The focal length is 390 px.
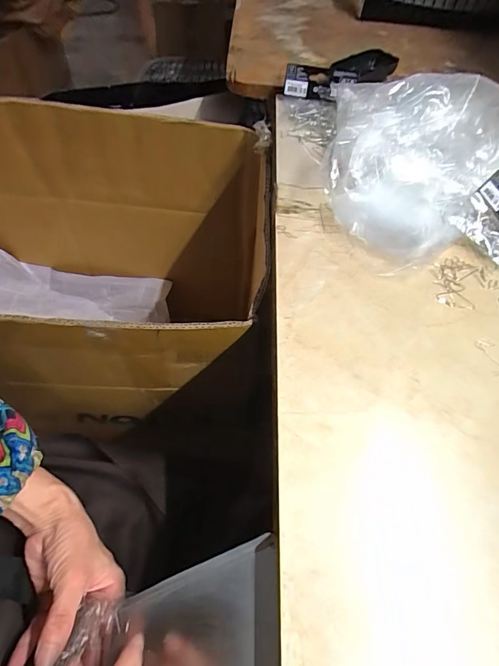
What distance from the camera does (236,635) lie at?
0.798ft

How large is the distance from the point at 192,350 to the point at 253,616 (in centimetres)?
25.0

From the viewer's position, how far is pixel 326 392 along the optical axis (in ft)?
1.020

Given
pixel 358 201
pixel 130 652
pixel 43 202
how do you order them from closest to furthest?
pixel 130 652 < pixel 358 201 < pixel 43 202

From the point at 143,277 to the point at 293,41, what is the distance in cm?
49.6

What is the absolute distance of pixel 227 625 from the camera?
9.84 inches

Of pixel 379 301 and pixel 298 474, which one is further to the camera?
pixel 379 301

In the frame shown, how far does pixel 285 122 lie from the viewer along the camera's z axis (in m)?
0.529

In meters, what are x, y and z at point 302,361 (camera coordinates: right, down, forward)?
(0.045, 0.025, 0.327)

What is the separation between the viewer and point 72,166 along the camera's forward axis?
2.102 feet

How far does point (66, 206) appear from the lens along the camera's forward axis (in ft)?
2.322

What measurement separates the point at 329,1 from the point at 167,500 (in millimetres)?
880

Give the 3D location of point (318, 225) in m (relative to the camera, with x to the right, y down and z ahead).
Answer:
(0.074, -0.116, 0.425)

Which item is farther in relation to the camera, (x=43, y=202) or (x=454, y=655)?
(x=43, y=202)

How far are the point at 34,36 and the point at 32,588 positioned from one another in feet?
4.849

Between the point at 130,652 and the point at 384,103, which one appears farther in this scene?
the point at 384,103

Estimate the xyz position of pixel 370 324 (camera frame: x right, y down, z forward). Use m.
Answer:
(0.110, -0.007, 0.355)

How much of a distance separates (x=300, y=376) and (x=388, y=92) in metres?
0.336

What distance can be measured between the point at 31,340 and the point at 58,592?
233 millimetres

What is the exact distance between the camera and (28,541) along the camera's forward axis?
0.335 m

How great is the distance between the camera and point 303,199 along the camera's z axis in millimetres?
449

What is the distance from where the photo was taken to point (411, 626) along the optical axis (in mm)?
228

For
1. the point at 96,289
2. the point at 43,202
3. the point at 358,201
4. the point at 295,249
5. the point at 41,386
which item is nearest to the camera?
the point at 295,249
